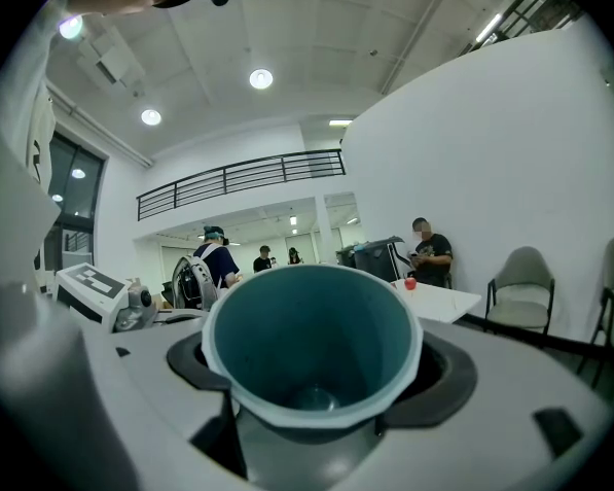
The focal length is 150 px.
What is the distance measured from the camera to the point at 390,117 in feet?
5.304

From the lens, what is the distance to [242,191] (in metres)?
3.349

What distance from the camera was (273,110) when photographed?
332.3 cm

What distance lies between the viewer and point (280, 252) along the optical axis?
255.32 inches

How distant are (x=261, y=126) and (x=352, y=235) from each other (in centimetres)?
611.7

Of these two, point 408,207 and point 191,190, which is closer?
point 408,207

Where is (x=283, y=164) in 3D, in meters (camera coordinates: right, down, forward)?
(-0.601, -2.025, 3.589)

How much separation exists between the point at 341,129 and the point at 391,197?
15.303 ft

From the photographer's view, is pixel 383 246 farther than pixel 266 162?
No

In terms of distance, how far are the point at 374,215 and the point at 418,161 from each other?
137.0 cm

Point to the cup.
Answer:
(311,341)

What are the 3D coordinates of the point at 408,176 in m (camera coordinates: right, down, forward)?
(1.302, -0.880, 1.667)

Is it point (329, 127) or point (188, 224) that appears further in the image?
point (329, 127)

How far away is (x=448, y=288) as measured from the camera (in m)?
1.199

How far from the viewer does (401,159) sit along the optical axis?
1.697 meters

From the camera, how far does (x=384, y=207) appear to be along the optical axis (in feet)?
7.817

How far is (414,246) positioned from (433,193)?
0.752 meters

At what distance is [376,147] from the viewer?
7.045 ft
